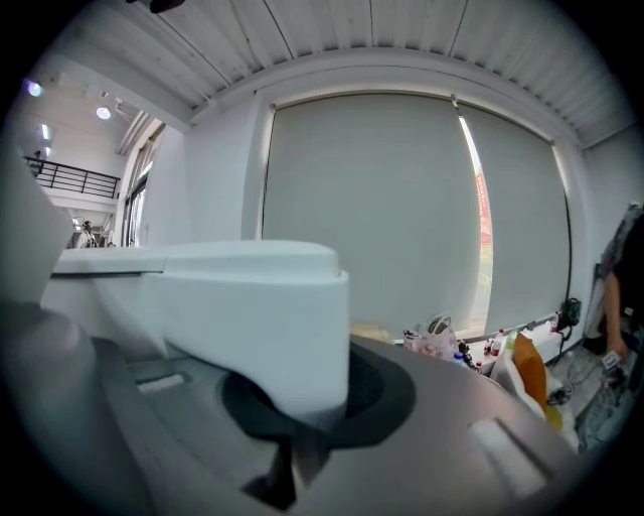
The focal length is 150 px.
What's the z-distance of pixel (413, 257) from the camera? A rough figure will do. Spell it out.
eighty-six centimetres
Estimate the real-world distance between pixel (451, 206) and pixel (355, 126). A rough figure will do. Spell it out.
eighty centimetres
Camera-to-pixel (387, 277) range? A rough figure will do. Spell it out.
ninety-one centimetres
